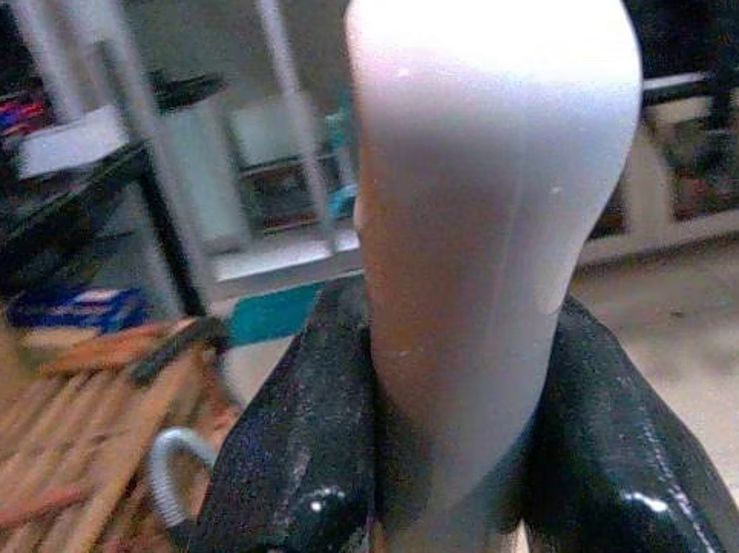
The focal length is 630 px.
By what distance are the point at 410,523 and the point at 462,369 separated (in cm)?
2.6

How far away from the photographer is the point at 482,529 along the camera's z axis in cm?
7.6

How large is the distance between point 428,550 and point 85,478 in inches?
32.96

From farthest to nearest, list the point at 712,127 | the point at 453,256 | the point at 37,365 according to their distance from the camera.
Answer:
1. the point at 37,365
2. the point at 712,127
3. the point at 453,256

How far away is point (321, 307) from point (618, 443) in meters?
0.04

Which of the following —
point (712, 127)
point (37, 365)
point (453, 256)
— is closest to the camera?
point (453, 256)

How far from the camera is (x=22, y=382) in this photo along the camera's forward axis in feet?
3.33

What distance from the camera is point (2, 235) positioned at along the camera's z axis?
3.368ft

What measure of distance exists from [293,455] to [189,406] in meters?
1.05

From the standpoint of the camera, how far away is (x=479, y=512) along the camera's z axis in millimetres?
73

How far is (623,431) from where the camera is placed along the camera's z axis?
62mm

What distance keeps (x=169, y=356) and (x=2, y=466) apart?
9.93 inches

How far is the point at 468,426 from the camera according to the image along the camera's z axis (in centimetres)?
6.4

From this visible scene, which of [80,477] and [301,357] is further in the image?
[80,477]

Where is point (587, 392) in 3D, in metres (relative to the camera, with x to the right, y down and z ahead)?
(0.023, 0.012, 0.066)

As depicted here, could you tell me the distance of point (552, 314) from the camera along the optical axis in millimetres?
60

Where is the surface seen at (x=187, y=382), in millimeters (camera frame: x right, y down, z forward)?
(-295, 172, 1040)

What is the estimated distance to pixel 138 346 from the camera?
1.00m

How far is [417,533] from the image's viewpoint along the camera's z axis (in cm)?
7.6

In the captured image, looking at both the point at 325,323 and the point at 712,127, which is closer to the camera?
the point at 325,323

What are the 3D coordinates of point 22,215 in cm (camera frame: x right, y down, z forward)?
(-60.6, -10.8, 111.2)

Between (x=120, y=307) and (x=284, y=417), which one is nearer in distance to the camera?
(x=284, y=417)
